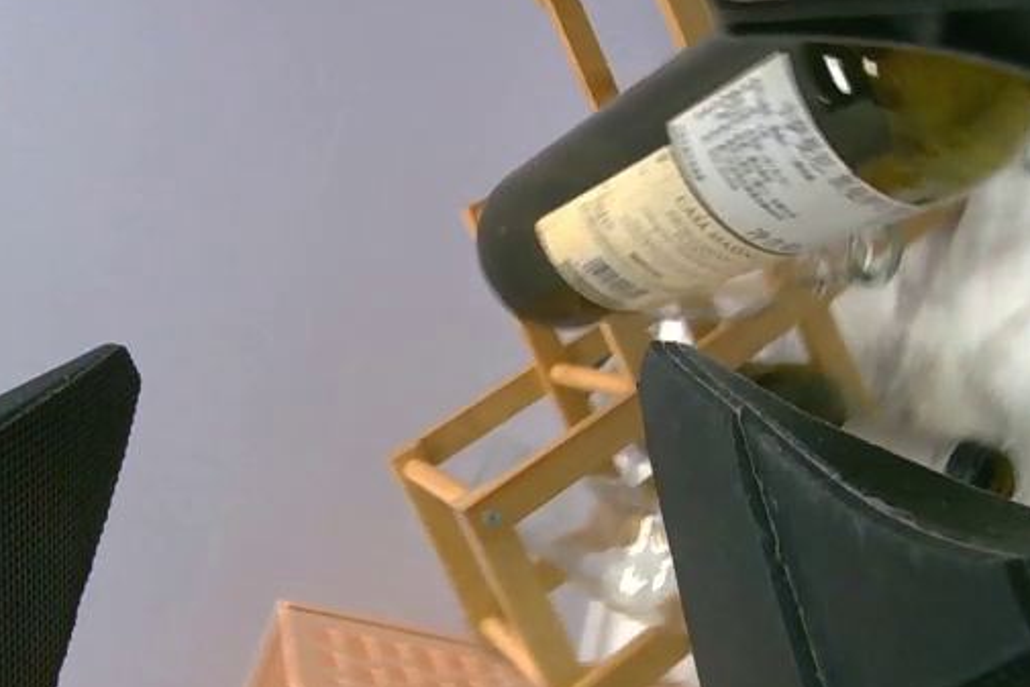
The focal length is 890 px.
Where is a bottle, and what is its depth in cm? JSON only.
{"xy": [778, 145], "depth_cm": 22.9}
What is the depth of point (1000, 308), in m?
0.45
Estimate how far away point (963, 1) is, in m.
0.16
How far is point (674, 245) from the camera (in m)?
0.28
